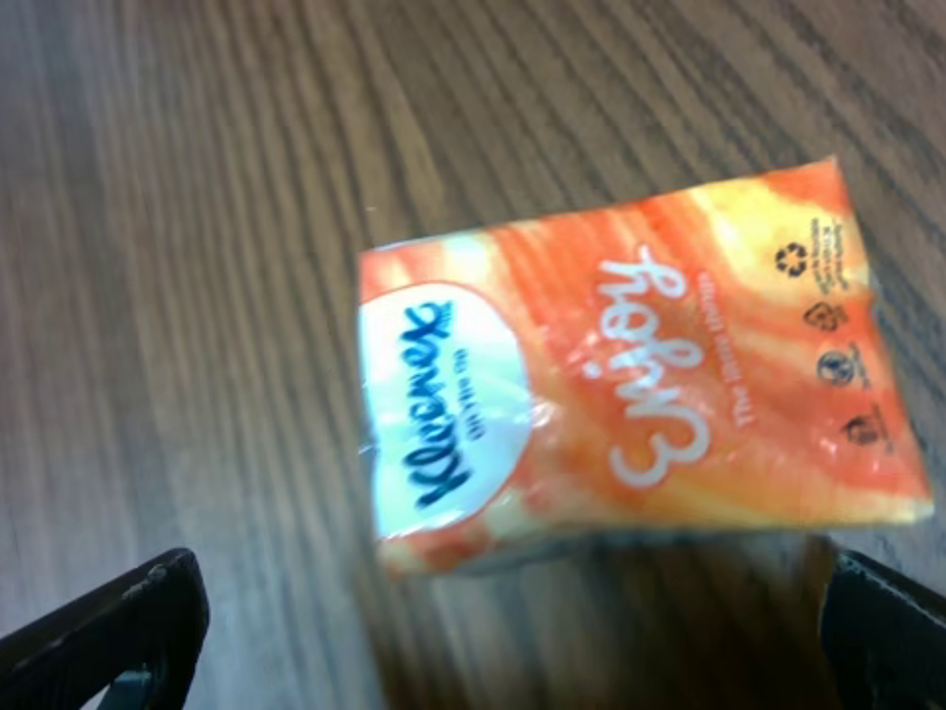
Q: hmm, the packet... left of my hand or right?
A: right
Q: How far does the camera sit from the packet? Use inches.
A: 3.5 inches
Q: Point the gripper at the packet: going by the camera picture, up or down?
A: up
